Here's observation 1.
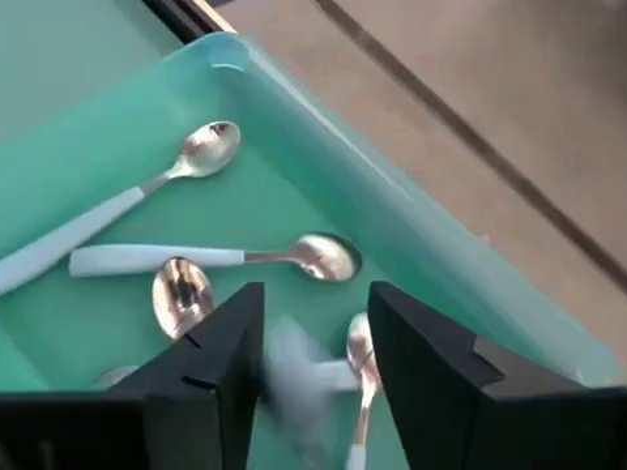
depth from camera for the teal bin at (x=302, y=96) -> The teal bin at (x=302, y=96) sits about 8.7 inches away.
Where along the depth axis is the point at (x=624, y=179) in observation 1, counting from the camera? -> 65.2 inches.
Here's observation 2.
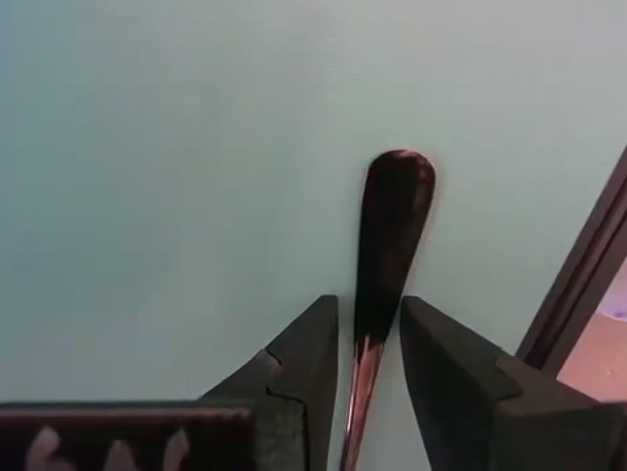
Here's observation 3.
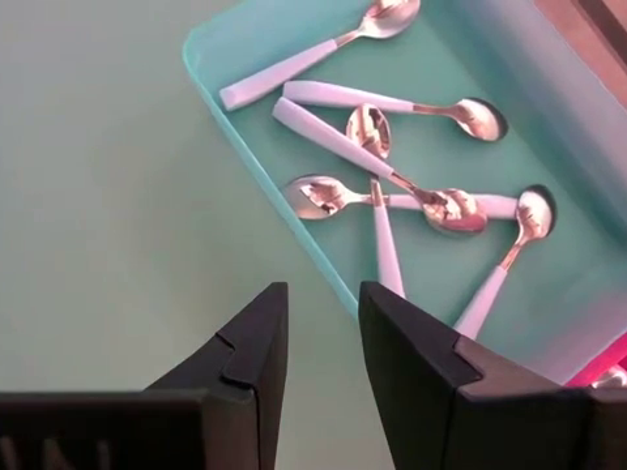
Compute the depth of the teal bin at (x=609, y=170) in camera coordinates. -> The teal bin at (x=609, y=170) sits about 10.5 inches away.
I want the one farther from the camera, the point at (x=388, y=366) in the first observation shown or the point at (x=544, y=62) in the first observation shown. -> The farther one is the point at (x=544, y=62) in the first observation shown.
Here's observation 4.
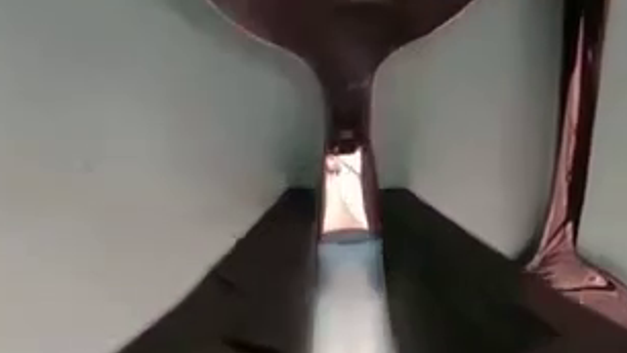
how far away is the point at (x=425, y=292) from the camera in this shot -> It's about 3.3 inches away.
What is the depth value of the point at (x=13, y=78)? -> About 3.5 inches from the camera.
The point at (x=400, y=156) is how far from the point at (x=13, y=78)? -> Straight line: 2.1 inches.
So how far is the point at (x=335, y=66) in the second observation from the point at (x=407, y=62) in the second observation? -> Straight line: 0.6 inches.
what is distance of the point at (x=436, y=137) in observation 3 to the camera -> It's roughly 11.6 inches from the lens.
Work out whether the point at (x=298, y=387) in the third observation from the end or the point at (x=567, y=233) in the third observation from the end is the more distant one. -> The point at (x=567, y=233) in the third observation from the end is more distant.
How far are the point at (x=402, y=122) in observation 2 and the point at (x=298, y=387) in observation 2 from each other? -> It's about 2.2 inches.
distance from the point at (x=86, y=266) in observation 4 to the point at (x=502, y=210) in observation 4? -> Looks like 2.7 inches.
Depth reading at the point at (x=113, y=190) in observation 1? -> It's roughly 9.0 inches from the lens.
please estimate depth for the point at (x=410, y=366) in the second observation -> It's about 3.6 inches away.
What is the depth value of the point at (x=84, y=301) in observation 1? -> It's roughly 8.1 inches from the lens.
